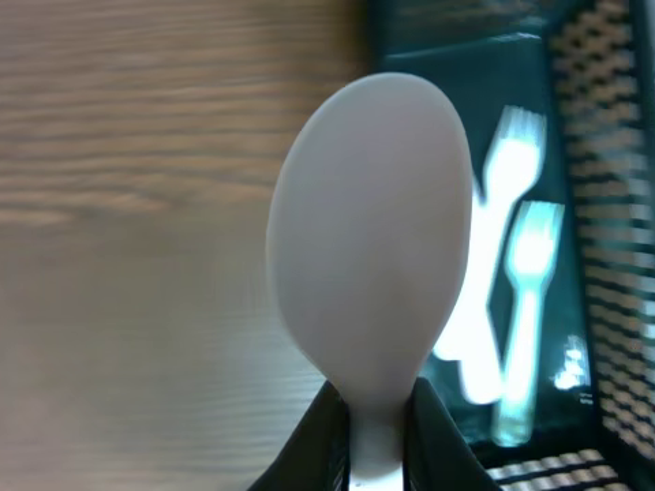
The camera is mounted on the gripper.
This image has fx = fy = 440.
Question: What's the camera depth reading for pixel (171, 273)?
Answer: approximately 291mm

Question: does pixel (77, 259) sit closer to the lens than pixel (647, 394) does
Answer: no

Question: What is the depth value of pixel (430, 34)?
Answer: approximately 261mm

Question: Range to pixel (51, 86)?
Answer: approximately 285mm

